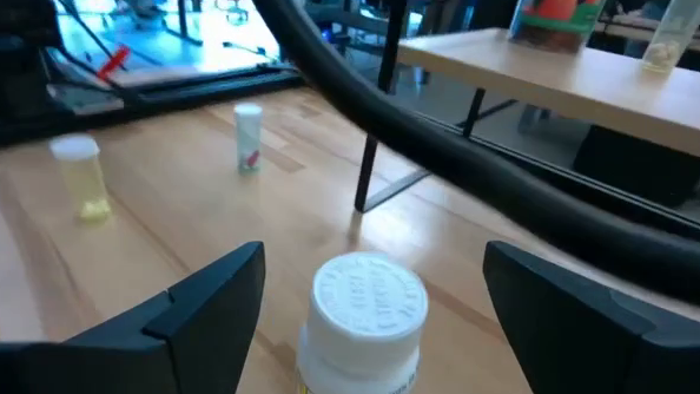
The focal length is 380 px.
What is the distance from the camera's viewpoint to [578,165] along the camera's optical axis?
236.2 cm

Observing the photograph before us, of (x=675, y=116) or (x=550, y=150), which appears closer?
(x=675, y=116)

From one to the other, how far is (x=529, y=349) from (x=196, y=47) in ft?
13.604

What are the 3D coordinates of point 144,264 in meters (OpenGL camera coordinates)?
(-0.141, -0.047, -0.261)

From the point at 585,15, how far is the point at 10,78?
0.499 metres

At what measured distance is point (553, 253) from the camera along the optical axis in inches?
12.76

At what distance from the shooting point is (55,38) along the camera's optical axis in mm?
361

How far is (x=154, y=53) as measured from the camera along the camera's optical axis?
3.368 m

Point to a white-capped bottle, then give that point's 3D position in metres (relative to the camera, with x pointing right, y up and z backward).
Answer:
(360, 321), at (0.003, -0.041, -0.125)

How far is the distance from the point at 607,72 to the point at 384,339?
253 millimetres

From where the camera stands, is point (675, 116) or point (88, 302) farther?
point (88, 302)

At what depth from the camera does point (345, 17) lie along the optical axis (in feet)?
10.975

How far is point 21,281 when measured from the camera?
23.7 centimetres

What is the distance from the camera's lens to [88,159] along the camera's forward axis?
27.1 centimetres

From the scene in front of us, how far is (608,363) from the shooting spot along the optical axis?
0.213ft

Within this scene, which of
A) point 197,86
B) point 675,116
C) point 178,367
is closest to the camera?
point 178,367

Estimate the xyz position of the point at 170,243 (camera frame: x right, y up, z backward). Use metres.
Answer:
(-0.133, -0.034, -0.281)

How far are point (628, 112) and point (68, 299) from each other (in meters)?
0.330
